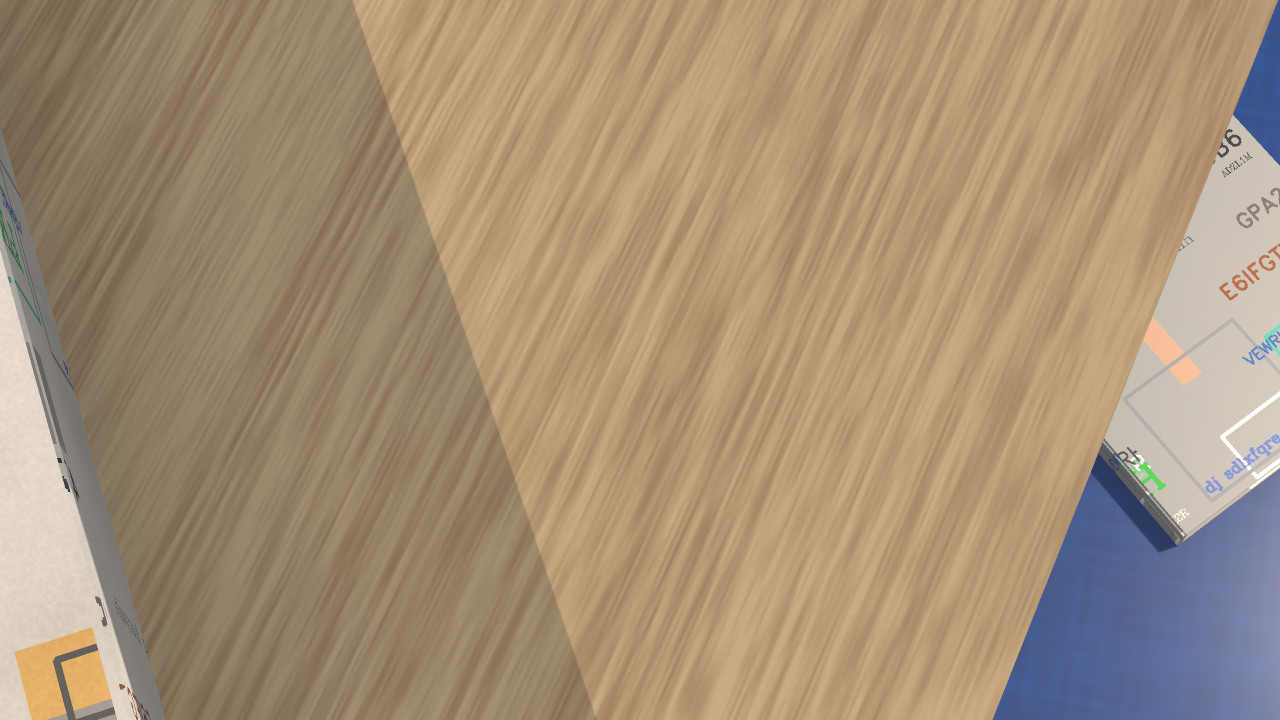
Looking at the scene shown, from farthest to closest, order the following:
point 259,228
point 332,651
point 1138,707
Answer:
point 1138,707, point 259,228, point 332,651

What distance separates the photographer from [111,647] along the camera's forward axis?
372mm

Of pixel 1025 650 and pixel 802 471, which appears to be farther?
pixel 1025 650

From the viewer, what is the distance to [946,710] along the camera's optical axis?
409 millimetres

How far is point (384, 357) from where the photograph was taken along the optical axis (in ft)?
1.414

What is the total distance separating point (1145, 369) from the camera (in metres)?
0.945

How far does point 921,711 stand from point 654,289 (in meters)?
0.084

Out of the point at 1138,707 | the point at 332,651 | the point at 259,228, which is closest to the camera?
the point at 332,651

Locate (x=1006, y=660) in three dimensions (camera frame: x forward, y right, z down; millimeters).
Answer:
(412, 59, 48)

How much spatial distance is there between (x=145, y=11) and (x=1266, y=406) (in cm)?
58.6

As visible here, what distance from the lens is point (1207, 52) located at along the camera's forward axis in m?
0.451

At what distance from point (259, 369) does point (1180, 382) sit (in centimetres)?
57.7

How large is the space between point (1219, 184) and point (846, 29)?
1.806ft

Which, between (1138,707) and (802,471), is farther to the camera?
(1138,707)

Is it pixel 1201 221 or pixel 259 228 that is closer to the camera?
pixel 259 228

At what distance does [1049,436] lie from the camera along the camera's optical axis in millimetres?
426

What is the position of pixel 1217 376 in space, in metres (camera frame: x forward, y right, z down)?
(0.944, 0.213, 0.006)

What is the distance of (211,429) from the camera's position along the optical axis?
42.6cm

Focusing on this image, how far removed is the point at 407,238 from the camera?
0.439 metres

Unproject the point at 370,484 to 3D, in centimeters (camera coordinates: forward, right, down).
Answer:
(42.3, -4.5, 2.1)

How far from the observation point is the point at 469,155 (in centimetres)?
44.4

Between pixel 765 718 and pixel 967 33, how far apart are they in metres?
0.129

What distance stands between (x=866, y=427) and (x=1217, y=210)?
0.575 m
